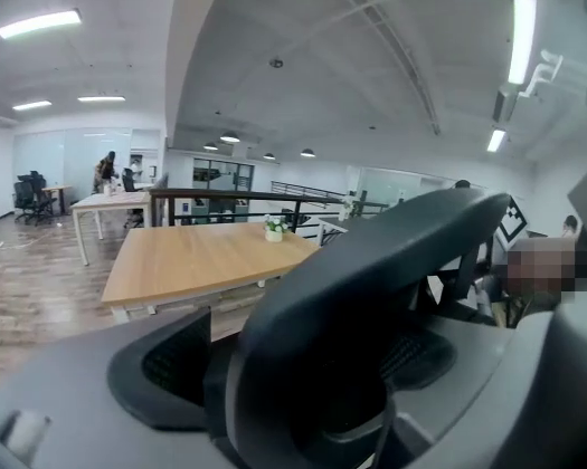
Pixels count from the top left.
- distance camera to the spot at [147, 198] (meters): 1.84
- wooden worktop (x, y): [204, 262]
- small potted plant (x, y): [272, 229]
